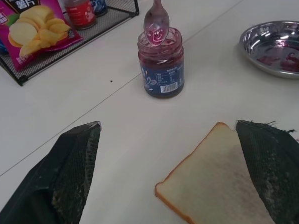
In camera coordinates, the spoon at [156, 20] has a depth of 20.7 cm.
Measured point to point, the point at [149, 144] and the spoon at [156, 20] are 13.7 cm apart.
Of the point at [247, 165] and the point at [59, 15], the one nearer the lens is the point at [247, 165].
The point at [149, 144] appears at a camera distance of 23.1 cm.
